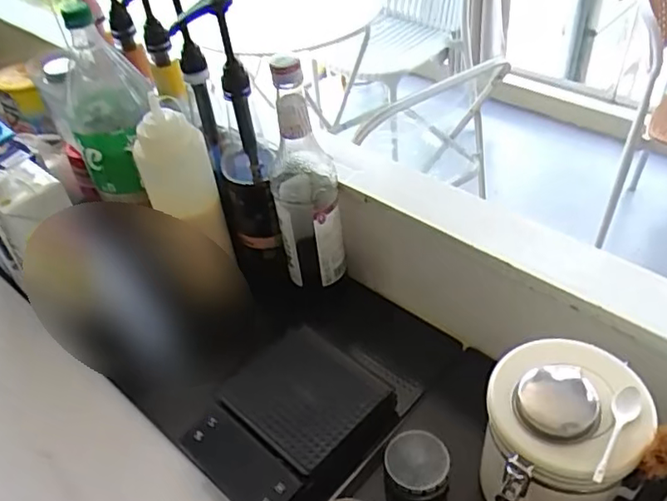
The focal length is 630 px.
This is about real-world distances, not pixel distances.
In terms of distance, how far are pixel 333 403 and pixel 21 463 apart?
345 mm

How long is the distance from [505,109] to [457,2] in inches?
31.31

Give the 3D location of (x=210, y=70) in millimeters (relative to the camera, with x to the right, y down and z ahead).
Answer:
(-138, -202, 705)

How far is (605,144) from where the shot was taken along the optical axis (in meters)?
2.083

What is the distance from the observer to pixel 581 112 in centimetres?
194.4

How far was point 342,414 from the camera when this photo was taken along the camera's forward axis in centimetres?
59.9

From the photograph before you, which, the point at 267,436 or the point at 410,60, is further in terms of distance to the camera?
the point at 410,60

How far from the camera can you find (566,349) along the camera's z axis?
533mm

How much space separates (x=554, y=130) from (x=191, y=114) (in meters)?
1.647

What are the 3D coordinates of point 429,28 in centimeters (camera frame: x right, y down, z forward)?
(28.4, -65.4, 186.9)

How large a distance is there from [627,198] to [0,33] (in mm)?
1790

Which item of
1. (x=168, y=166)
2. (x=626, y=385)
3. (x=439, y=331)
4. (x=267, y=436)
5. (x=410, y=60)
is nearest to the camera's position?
(x=626, y=385)

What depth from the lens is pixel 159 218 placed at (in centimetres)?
73.6

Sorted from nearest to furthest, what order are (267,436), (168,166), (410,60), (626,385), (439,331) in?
(626,385) < (267,436) < (168,166) < (439,331) < (410,60)

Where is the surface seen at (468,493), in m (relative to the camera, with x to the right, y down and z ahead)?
(0.135, 0.244, 0.625)

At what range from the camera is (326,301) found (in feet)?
2.595

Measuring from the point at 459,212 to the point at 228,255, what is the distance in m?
0.296

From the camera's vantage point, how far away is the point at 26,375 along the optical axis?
0.760m

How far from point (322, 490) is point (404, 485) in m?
0.079

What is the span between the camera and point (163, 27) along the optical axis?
701 mm

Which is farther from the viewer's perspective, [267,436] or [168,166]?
[168,166]

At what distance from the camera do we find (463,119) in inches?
64.07

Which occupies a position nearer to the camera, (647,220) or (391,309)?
(391,309)
